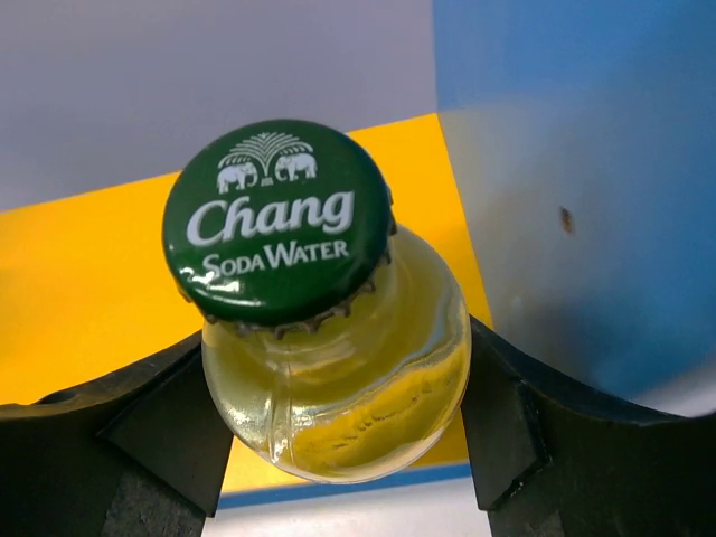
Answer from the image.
Can you see the pale yellow bottle?
yes
Where in the image do you see the dark green cap, and how far from the camera (in millimeters)? Answer "N/A" if you can't see it.
(275, 219), 69 mm
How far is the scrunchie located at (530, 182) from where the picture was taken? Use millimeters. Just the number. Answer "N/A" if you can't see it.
N/A
